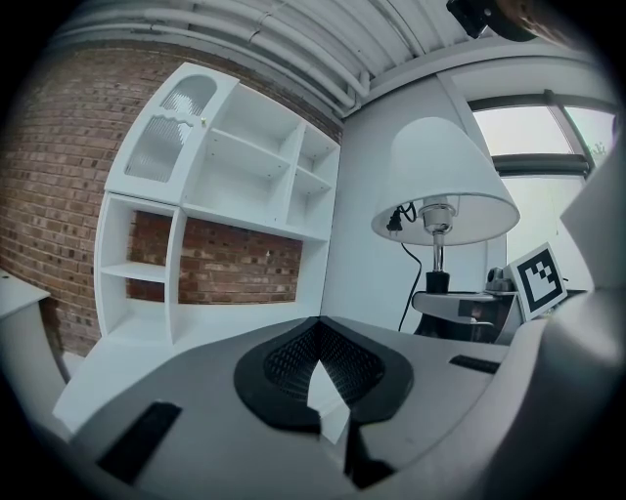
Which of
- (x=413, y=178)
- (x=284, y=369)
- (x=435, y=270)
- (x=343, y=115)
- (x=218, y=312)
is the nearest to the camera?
(x=284, y=369)

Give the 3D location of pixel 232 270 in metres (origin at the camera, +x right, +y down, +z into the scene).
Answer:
(-0.470, 0.125, 0.767)

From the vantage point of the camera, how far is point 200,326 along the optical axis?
0.53 m

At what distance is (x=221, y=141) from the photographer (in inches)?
18.72

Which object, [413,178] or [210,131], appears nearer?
[413,178]

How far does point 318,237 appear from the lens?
2.511 ft

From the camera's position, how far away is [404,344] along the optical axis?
64 mm

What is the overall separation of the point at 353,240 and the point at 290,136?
825mm

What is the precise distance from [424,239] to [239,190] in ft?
2.72

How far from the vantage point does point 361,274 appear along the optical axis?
3.308 ft

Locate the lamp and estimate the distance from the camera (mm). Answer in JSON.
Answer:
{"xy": [445, 183], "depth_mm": 105}

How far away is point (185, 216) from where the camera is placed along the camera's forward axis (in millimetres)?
505

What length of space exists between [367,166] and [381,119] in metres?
0.53

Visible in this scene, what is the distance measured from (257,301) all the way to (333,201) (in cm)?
76.7

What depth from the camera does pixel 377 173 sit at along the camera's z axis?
1.02m

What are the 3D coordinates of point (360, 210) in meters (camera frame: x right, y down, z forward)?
(0.347, -0.290, 1.090)

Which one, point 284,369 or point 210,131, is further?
point 210,131

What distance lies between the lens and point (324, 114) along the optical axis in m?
1.17
